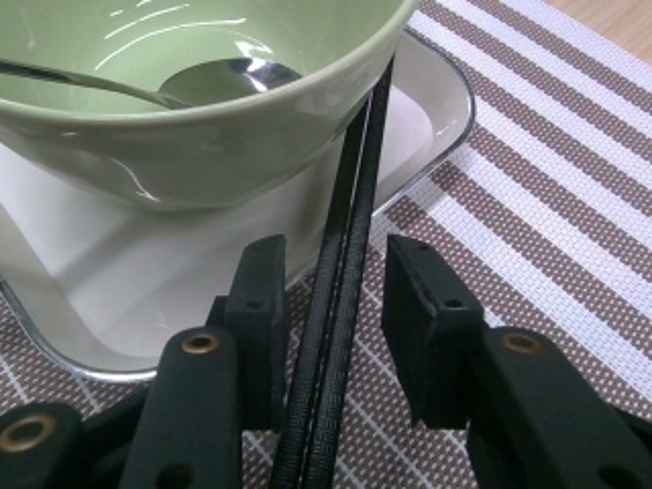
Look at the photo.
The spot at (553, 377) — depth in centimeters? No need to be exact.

Its depth is about 6 cm.

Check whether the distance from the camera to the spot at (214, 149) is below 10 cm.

yep

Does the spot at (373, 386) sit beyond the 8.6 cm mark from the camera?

yep

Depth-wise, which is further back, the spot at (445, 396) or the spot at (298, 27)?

That's the spot at (298, 27).

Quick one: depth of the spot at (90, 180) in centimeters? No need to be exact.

Maybe 9 cm.

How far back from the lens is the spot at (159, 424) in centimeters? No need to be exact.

The depth is 5 cm.

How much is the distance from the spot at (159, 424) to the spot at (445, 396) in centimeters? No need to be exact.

Roughly 5 cm.

